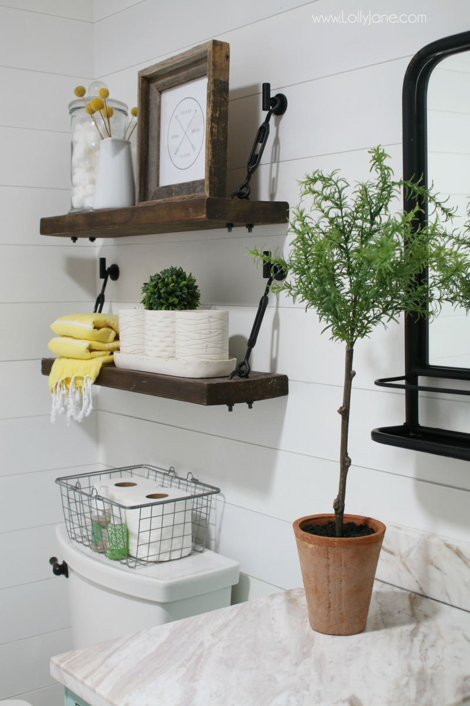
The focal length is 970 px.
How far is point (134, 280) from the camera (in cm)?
212.3
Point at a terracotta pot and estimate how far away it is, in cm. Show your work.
Location: (338, 575)
Edges: (332, 514), (338, 634)
Apparent span = sqrt((338 - 332)^2 + (634 - 514)^2) = 120 px
Physical span ≈ 17.6 cm
Distance = focal length * physical span / apparent span = 970 * 17.6 / 120 = 142.3 cm
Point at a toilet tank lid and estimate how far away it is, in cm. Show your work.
Location: (151, 575)
Edges: (64, 560), (236, 582)
Apparent span = sqrt((236 - 64)^2 + (582 - 560)^2) = 173 px
Physical span ≈ 31.4 cm
Distance = focal length * physical span / apparent span = 970 * 31.4 / 173 = 176.1 cm
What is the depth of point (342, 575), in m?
1.411
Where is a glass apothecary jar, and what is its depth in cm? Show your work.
Location: (89, 143)
Edges: (75, 212), (102, 82)
Apparent span = sqrt((102 - 75)^2 + (212 - 82)^2) = 133 px
Physical span ≈ 26.9 cm
Distance = focal length * physical span / apparent span = 970 * 26.9 / 133 = 196.2 cm
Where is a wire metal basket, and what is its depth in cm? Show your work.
Location: (137, 513)
Edges: (63, 506), (208, 519)
Apparent span = sqrt((208 - 63)^2 + (519 - 506)^2) = 146 px
Physical span ≈ 27.6 cm
Distance = focal length * physical span / apparent span = 970 * 27.6 / 146 = 183.4 cm
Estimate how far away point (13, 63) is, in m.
2.086
